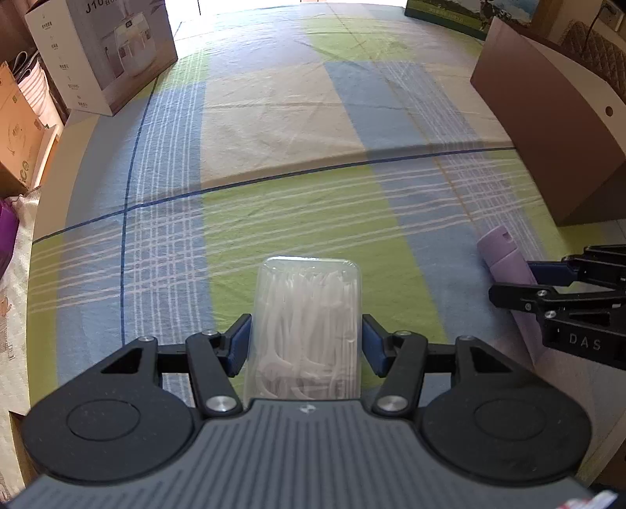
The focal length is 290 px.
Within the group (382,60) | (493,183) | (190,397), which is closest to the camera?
(190,397)

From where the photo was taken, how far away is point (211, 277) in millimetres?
197

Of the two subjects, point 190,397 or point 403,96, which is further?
point 403,96

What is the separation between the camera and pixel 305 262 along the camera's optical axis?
0.491 feet

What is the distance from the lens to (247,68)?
1.017 feet

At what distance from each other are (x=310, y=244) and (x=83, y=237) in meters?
0.203

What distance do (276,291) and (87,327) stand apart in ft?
0.535

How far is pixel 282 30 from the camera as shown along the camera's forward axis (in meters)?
0.365

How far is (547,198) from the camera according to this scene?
23.6 cm

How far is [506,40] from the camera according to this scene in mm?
220

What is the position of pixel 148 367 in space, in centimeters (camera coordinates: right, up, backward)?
(-4.7, -3.5, -7.2)

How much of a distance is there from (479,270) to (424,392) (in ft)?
0.353

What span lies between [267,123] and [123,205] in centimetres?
15.6

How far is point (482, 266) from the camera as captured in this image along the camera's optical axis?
205mm

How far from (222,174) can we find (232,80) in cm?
15.2

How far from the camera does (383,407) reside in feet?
0.193

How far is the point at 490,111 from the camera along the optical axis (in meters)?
0.300

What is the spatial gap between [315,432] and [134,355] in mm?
66

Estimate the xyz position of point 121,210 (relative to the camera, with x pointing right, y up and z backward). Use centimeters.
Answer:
(-16.3, 3.4, -21.8)

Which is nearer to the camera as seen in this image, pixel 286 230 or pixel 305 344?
pixel 305 344

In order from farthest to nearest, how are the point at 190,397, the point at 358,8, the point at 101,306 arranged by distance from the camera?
the point at 358,8
the point at 101,306
the point at 190,397

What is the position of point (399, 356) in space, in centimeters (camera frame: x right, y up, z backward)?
(2.9, -3.4, -8.4)

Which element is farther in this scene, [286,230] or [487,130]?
[487,130]
